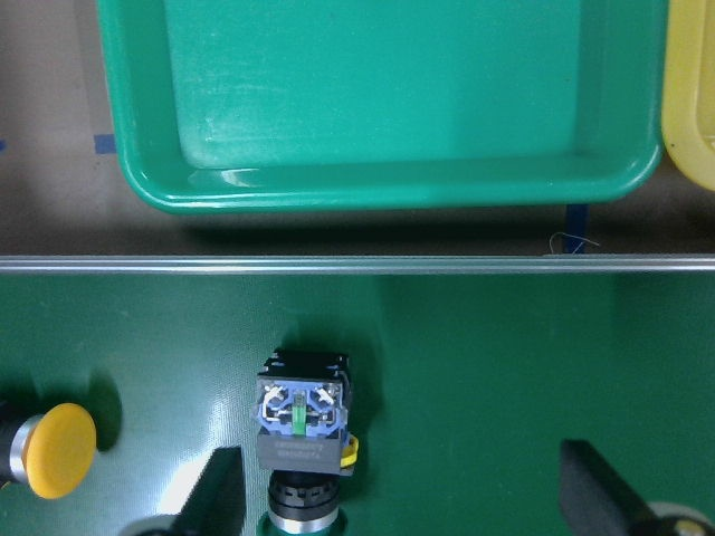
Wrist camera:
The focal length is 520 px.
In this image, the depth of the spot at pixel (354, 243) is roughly 27.2 cm.
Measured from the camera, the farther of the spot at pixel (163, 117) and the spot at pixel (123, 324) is the spot at pixel (163, 117).
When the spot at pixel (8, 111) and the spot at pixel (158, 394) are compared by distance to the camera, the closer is the spot at pixel (158, 394).
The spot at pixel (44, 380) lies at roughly 22.8 cm from the camera.
